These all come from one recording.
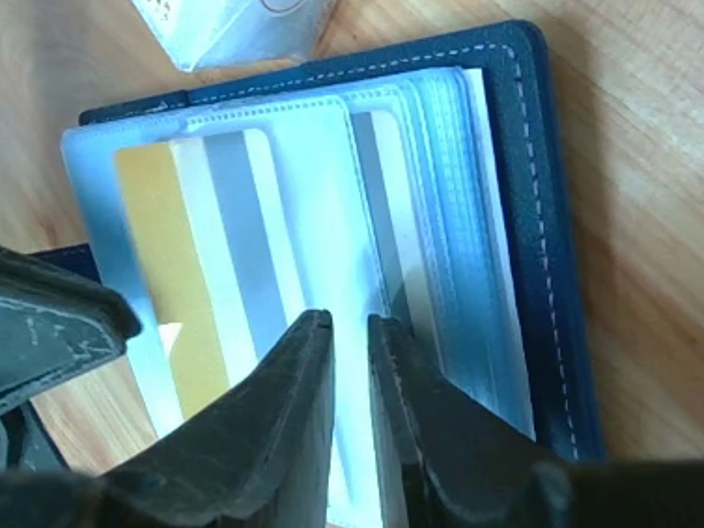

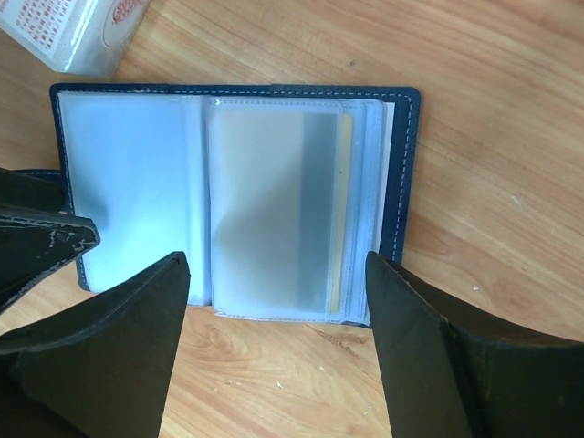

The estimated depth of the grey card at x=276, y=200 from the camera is 16.1 cm.
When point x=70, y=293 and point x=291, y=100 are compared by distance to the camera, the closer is point x=291, y=100.
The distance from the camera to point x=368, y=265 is 14.5 cm.
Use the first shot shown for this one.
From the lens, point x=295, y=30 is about 14.7 cm away.
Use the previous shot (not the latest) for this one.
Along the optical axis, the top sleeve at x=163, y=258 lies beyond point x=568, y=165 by 6.9 cm.
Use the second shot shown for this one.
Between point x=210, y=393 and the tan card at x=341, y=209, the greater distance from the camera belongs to point x=210, y=393.
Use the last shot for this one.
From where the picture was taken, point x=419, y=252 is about 16.9 cm away.
